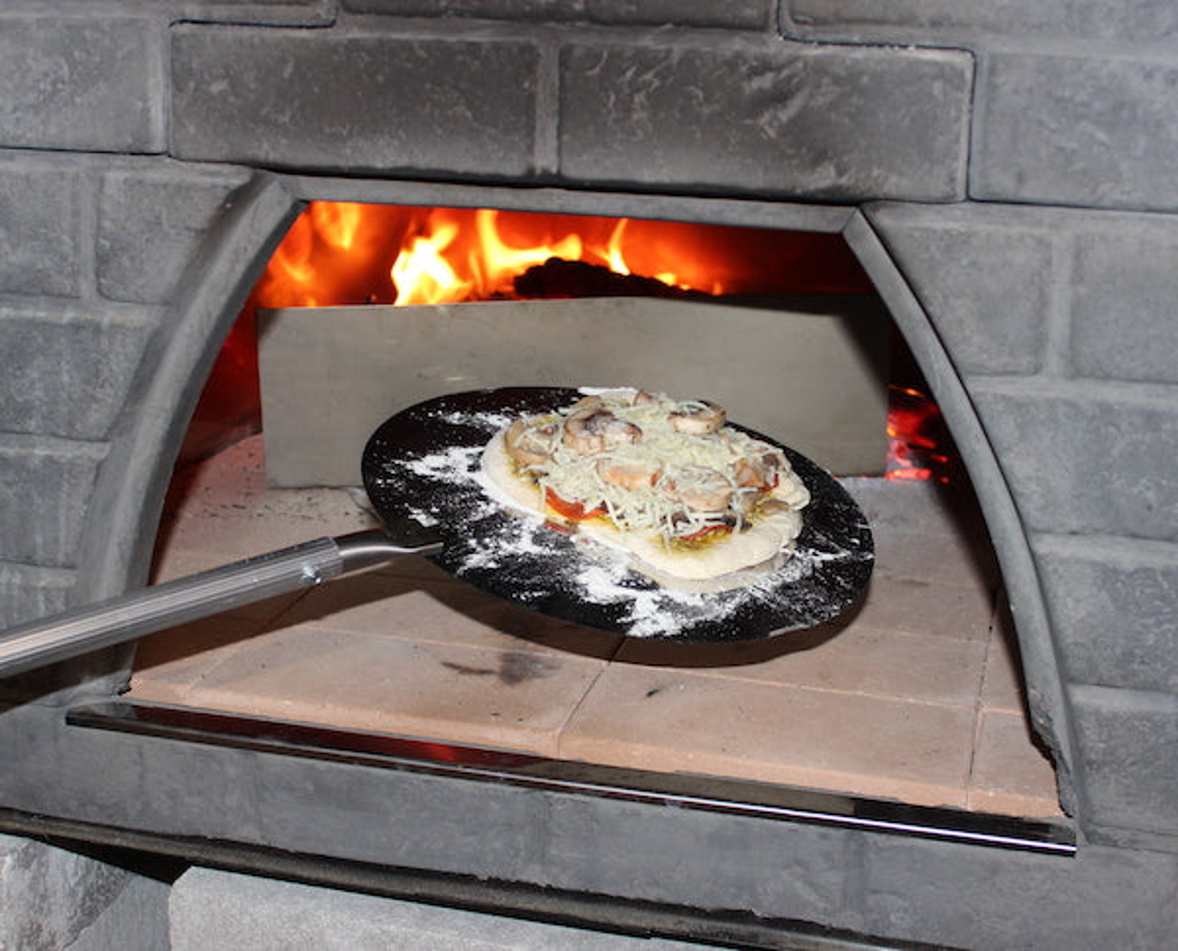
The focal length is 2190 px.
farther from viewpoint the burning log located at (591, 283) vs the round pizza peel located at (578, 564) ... The burning log
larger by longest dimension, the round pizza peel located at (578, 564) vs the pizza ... The round pizza peel
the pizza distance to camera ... 1.34m
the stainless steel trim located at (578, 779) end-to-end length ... 0.56m
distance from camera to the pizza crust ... 1.30m
